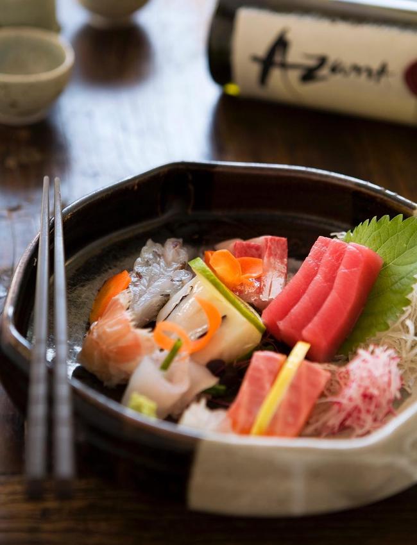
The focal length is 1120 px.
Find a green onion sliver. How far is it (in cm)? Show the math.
Position in the image: (171, 355)
Endpoints: (161, 370), (180, 339)
Size in pixels = sqrt((180 - 161)^2 + (370 - 339)^2) = 36 px
Actual size ≈ 1.8 cm
Depth = focal length * actual size / size in pixels = 1120 * 1.8 / 36 = 56.0 cm
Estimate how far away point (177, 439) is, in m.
0.50
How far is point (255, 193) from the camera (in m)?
0.70
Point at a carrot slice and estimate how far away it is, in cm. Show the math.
Position in the image: (183, 333)
Endpoints: (156, 343), (221, 317)
Size in pixels = sqrt((221 - 156)^2 + (343 - 317)^2) = 70 px
Actual size ≈ 3.7 cm
Depth = focal length * actual size / size in pixels = 1120 * 3.7 / 70 = 59.2 cm
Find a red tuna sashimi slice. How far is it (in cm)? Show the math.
Position in the image: (342, 302)
Endpoints: (314, 360), (369, 249)
Size in pixels = sqrt((369 - 314)^2 + (360 - 249)^2) = 124 px
Actual size ≈ 6.6 cm
Depth = focal length * actual size / size in pixels = 1120 * 6.6 / 124 = 59.6 cm
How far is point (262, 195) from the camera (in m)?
0.70
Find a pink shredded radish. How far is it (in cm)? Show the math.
Position in the image: (358, 394)
Endpoints: (318, 435), (396, 354)
Size in pixels = sqrt((396 - 318)^2 + (435 - 354)^2) = 112 px
Actual size ≈ 5.7 cm
Depth = focal length * actual size / size in pixels = 1120 * 5.7 / 112 = 57.0 cm
